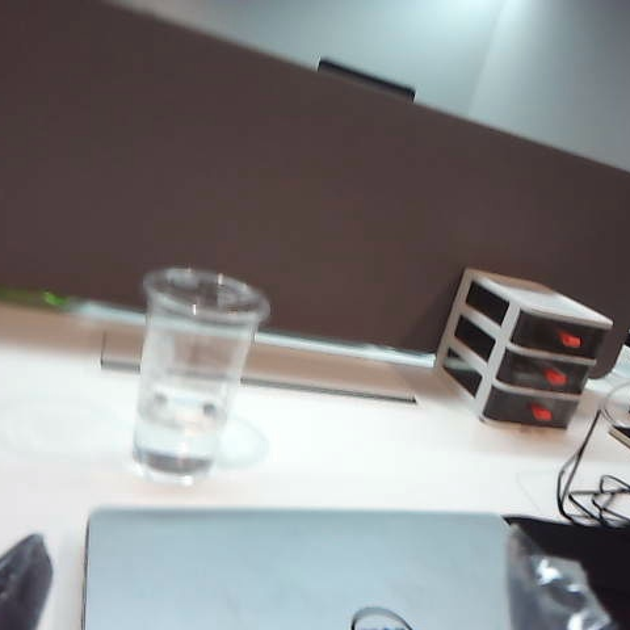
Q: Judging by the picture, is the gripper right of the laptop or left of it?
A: right
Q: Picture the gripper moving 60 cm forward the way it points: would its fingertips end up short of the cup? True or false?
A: false
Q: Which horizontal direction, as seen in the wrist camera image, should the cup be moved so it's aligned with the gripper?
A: right
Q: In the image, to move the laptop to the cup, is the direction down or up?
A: up
